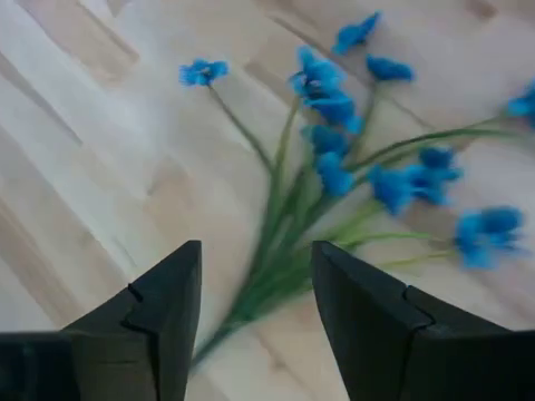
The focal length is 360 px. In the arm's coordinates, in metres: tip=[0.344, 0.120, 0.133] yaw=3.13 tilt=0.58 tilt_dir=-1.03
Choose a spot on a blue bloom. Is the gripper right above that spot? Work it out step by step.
Blue bloom: pixel (198, 74)
Spot straight below the gripper: (314, 251)
Error right in the image ~ -0.067 m
Error up in the image ~ 0.115 m
Image right, in the arm's axes = (cos(yaw), sin(yaw)) = (cos(3.13), sin(3.13)) = (-1.000, 0.012)
Image up, in the arm's axes = (-sin(yaw), cos(yaw)) = (-0.012, -1.000)
Move = error right * image right + error up * image up = -0.067 * (-1.000, 0.012) + 0.115 * (-0.012, -1.000) = (0.066, -0.116) m
Goal = tip + move = (0.344, 0.120) + (0.066, -0.116) = (0.410, 0.004) m
Length of the move = sqrt(0.066**2 + (-0.116)**2) = 0.133 m
Lined up (within 0.02 m)? 0.133 >= 0.02, so no
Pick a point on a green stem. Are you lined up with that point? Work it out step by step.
Green stem: pixel (252, 139)
Spot straight below the gripper: (314, 251)
Error right in the image ~ -0.042 m
Error up in the image ~ 0.080 m
Image right, in the arm's axes = (cos(yaw), sin(yaw)) = (cos(3.13), sin(3.13)) = (-1.000, 0.012)
Image up, in the arm's axes = (-sin(yaw), cos(yaw)) = (-0.012, -1.000)
Move = error right * image right + error up * image up = -0.042 * (-1.000, 0.012) + 0.080 * (-0.012, -1.000) = (0.041, -0.081) m
Goal = tip + move = (0.344, 0.120) + (0.041, -0.081) = (0.385, 0.039) m
Length of the move = sqrt(0.041**2 + (-0.081)**2) = 0.091 m
Lined up (within 0.02 m)? 0.091 >= 0.02, so no
